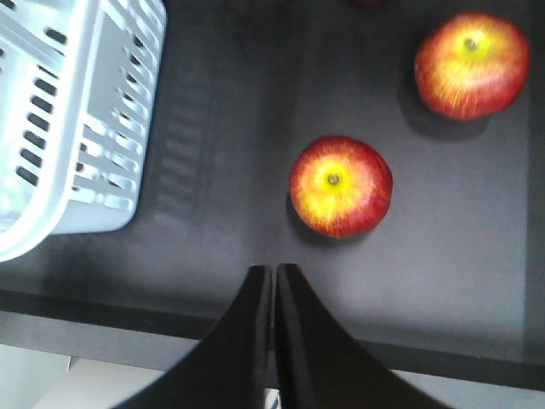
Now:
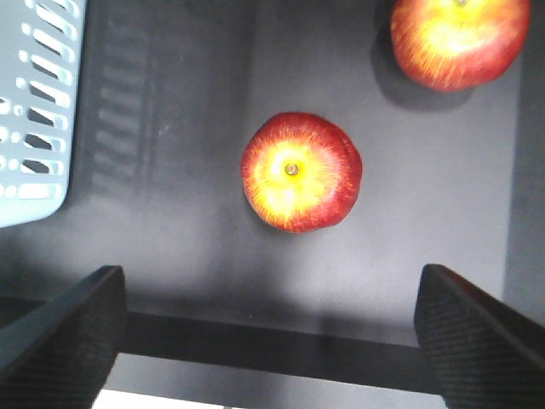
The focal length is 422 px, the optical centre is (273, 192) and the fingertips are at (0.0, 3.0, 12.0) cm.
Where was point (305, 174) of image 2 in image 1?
[344, 183]
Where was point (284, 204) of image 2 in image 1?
[327, 208]
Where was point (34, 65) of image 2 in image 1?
[123, 100]
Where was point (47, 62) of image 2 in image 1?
[132, 99]
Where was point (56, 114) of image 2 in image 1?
[134, 141]
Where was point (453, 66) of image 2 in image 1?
[467, 97]
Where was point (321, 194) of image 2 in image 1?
[358, 199]
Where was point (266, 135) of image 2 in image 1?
[311, 152]
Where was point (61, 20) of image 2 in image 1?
[144, 68]
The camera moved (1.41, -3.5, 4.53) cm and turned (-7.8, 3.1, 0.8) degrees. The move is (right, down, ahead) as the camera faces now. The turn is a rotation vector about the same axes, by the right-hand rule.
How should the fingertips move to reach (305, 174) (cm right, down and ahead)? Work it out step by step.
Same point in image 1: (344, 183)
Lens distortion: small
Corrected for the turn = (344, 183) rotated by (7.8, -3.1, -0.8) degrees = (321, 124)
Parallax in y = 124 - 174 = -50 px
Pixels from centre = 124 - 192 = -68 px
Depth = (focal length * move down - pixels from centre * move ahead) / parallax = (422 * (-3.5) - (-68) * 4.53) / (-50) = (-1477 - (-308.04)) / (-50) = -1168.96 / (-50) = 23.4 cm
Right of the camera = (x - centre x) * depth / focal length = (305 - 273) * 23.4 / 422 = 1.8 cm
Down from the camera = (y - centre y) * depth / focal length = (174 - 192) * 23.4 / 422 = -1.0 cm
Offset = (right, down, depth) - fingertips = (1.8, -1.0, 23.4) - (0.0, 3.0, 12.0) = (1.8, -4.0, 11.4) cm
Is that point where the fingertips would close? no
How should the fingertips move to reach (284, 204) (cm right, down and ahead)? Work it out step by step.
Same point in image 1: (327, 208)
Lens distortion: small
Corrected for the turn = (327, 208) rotated by (7.8, -3.1, -0.8) degrees = (304, 150)
Parallax in y = 150 - 204 = -54 px
Pixels from centre = 150 - 192 = -42 px
Depth = (focal length * move down - pixels from centre * move ahead) / parallax = (422 * (-3.5) - (-42) * 4.53) / (-54) = (-1477 - (-190.26)) / (-54) = -1286.74 / (-54) = 23.8 cm
Right of the camera = (x - centre x) * depth / focal length = (284 - 273) * 23.8 / 422 = 0.6 cm
Down from the camera = (y - centre y) * depth / focal length = (204 - 192) * 23.8 / 422 = 0.7 cm
Offset = (right, down, depth) - fingertips = (0.6, 0.7, 23.8) - (0.0, 3.0, 12.0) = (0.6, -2.3, 11.8) cm
Is that point where the fingertips would close? no
